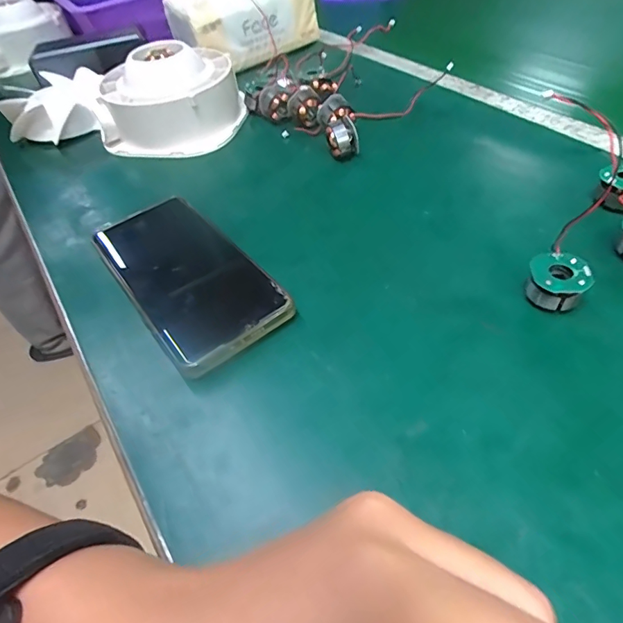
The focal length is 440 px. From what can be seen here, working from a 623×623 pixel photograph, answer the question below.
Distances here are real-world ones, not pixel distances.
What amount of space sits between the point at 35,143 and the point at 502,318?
48.9 cm

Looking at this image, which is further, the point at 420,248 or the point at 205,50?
the point at 205,50

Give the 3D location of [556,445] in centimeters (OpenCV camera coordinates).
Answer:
(11.4, 6.2, 20.5)

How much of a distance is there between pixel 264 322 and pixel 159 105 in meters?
0.253

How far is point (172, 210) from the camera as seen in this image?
13.48 inches

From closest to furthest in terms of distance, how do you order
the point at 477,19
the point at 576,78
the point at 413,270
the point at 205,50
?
the point at 413,270 → the point at 205,50 → the point at 477,19 → the point at 576,78

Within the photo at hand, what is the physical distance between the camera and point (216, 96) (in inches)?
16.23

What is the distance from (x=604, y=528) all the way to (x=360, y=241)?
0.214 meters

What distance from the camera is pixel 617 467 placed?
197mm

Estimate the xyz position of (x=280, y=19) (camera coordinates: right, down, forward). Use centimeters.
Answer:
(-3.6, -34.2, 51.9)

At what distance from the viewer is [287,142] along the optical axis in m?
0.420

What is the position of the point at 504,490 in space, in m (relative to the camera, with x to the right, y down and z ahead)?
(0.085, 0.079, 0.195)

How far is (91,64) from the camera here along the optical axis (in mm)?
538

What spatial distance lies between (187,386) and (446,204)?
22.5 centimetres

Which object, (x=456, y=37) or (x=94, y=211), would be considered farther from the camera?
(x=456, y=37)

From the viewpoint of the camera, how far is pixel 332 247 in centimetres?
31.1

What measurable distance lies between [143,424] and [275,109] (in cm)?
32.5

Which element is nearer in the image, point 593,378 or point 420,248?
point 593,378

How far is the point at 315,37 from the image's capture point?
1.818ft

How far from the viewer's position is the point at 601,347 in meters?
0.235

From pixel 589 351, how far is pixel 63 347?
1.376 m

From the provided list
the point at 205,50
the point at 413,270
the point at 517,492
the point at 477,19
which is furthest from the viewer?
the point at 477,19

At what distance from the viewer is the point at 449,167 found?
352mm
